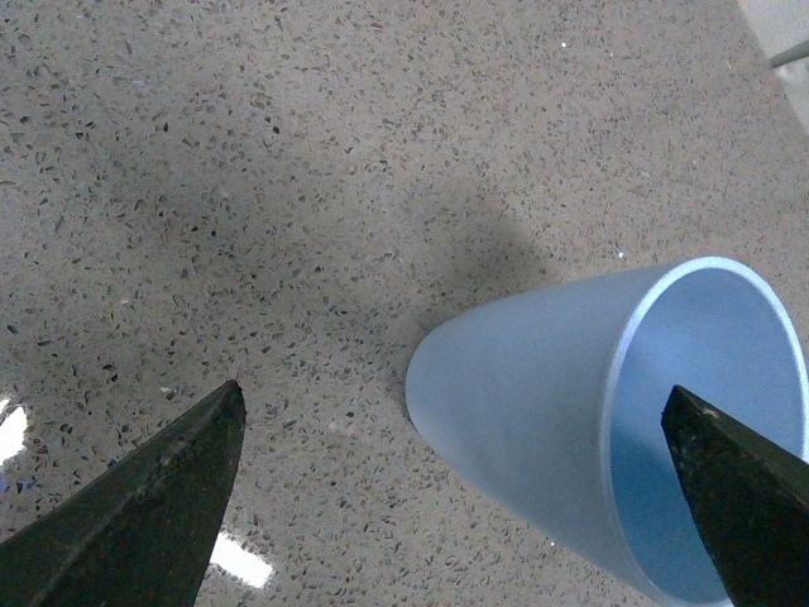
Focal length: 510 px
What is the lateral distance, with direction, from the gripper tips to the cup @ (537, 391) in centimeters? No need to be exact. Reply in plain English.
It comes to 2 centimetres to the right.

With 2.1 centimetres more along my pointing direction, would I still be short of the cup @ (537, 391)?
No.

